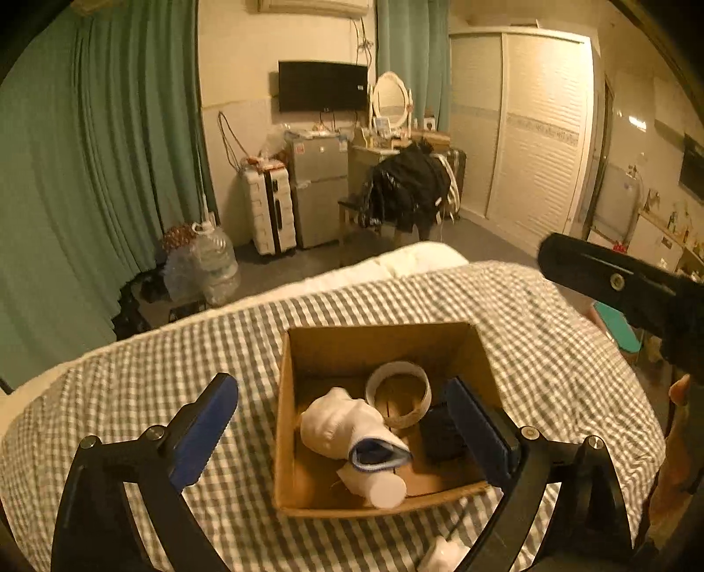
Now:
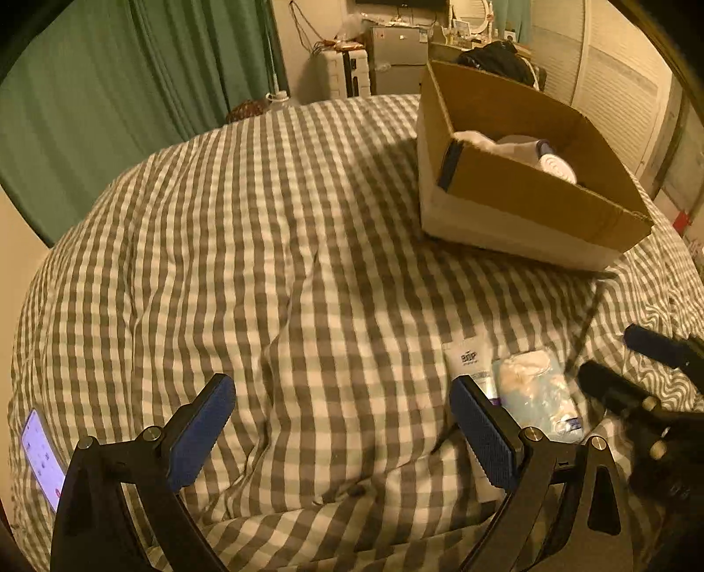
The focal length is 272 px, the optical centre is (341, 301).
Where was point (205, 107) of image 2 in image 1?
[141, 229]
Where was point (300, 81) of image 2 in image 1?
[228, 202]
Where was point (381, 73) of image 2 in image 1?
[303, 191]
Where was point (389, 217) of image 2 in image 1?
[266, 490]
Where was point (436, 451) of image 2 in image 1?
out of view
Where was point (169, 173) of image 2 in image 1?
[99, 408]
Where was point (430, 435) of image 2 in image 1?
out of view
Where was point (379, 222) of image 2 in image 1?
[259, 495]
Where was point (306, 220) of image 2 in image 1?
[208, 486]
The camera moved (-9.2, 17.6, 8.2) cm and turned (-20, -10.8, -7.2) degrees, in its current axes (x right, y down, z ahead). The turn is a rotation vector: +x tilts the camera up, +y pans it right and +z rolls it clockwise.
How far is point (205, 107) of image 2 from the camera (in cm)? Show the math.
In image 1: (141, 229)
Lens distortion: too large to triangulate
Estimated depth ≈ 142.0 cm
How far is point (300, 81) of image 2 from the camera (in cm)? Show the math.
In image 1: (228, 202)
Lens distortion: too large to triangulate
Estimated depth ≈ 145.3 cm
